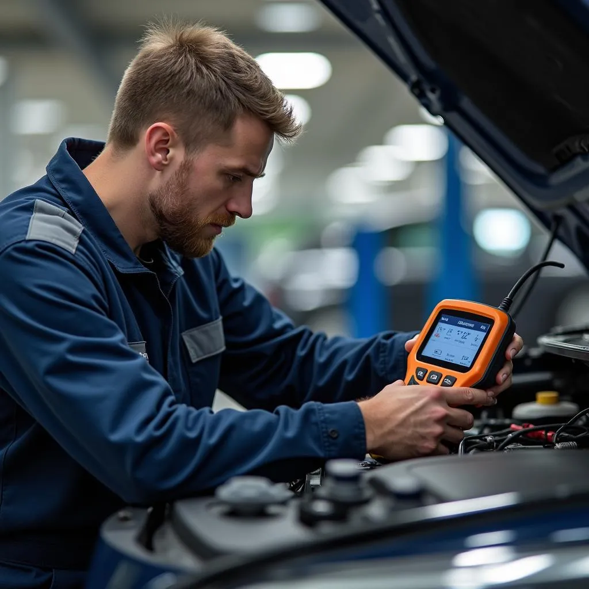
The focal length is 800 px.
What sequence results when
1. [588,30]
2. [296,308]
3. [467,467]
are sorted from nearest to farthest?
[467,467] < [588,30] < [296,308]

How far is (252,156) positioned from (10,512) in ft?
2.00

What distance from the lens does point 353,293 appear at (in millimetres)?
6305

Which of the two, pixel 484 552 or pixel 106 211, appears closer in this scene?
pixel 484 552

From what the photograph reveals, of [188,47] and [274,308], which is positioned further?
[274,308]

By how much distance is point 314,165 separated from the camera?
39.3 ft

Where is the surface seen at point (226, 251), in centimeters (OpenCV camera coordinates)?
(-109, -70, 1274)

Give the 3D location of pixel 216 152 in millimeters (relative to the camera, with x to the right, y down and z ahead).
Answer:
(-117, -214, 1194)

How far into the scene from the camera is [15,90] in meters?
5.95

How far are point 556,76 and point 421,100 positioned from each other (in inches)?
13.2

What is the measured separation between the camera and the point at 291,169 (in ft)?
39.6

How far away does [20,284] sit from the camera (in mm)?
958

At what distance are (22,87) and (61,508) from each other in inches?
263

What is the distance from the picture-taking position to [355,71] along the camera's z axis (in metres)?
6.45

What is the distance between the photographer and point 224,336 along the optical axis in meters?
1.49

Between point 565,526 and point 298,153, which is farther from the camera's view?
point 298,153

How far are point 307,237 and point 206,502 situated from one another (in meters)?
14.8

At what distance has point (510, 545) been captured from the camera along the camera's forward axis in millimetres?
645

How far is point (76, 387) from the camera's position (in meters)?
0.90

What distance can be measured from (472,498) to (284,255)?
1342 cm

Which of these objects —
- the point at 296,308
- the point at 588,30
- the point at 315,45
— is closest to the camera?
the point at 588,30

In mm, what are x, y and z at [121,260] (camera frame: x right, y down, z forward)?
(-247, -49, 1135)

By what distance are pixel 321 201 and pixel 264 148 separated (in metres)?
16.0
